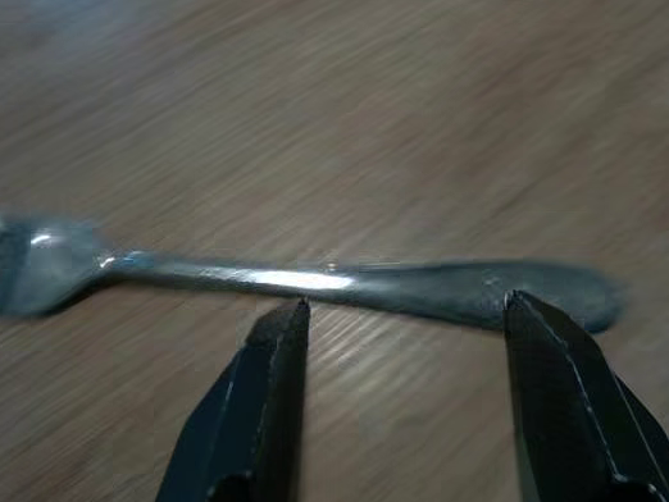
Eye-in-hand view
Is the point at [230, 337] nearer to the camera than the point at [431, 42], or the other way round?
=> The point at [230, 337]
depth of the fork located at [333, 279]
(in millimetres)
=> About 118 millimetres
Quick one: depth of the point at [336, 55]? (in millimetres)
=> About 153 millimetres
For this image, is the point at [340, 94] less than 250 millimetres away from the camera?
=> Yes
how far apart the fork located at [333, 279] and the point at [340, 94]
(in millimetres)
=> About 58 millimetres
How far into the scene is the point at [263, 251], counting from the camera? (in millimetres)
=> About 123 millimetres
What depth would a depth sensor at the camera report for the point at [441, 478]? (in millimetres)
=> About 100 millimetres
